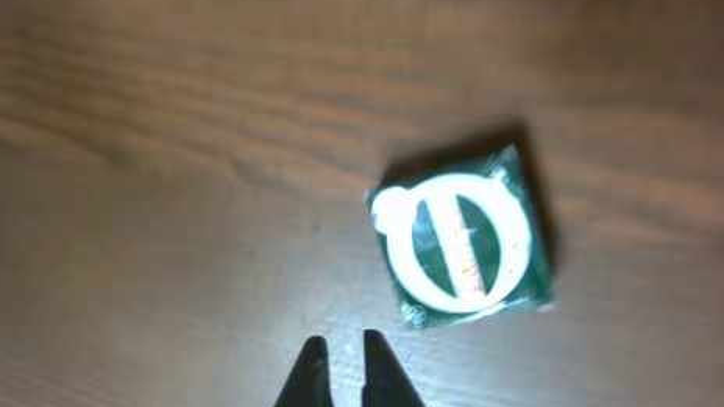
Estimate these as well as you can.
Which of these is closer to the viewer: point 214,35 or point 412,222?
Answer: Point 412,222 is in front.
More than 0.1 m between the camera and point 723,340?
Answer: yep
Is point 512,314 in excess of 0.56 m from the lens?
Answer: nope
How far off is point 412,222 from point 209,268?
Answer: I get 0.116 m.
